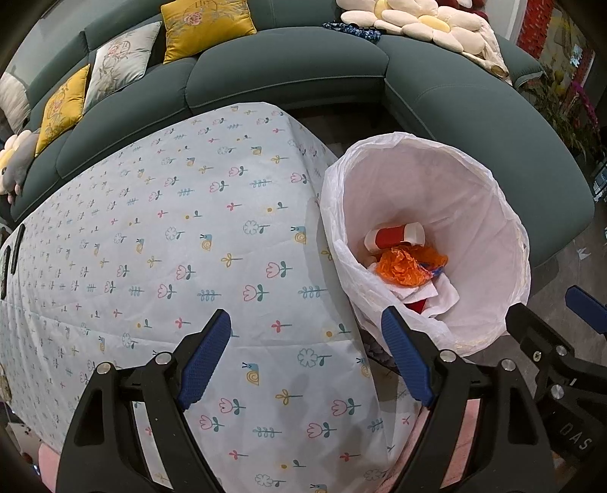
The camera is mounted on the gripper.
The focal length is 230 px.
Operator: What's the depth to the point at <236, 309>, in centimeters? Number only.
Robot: 20.0
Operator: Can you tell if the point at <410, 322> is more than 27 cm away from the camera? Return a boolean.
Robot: False
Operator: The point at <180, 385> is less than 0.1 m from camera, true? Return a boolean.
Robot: True
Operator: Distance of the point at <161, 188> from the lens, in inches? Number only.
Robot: 10.6
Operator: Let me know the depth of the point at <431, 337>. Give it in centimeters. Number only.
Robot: 14.6
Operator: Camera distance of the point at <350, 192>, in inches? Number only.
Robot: 10.0
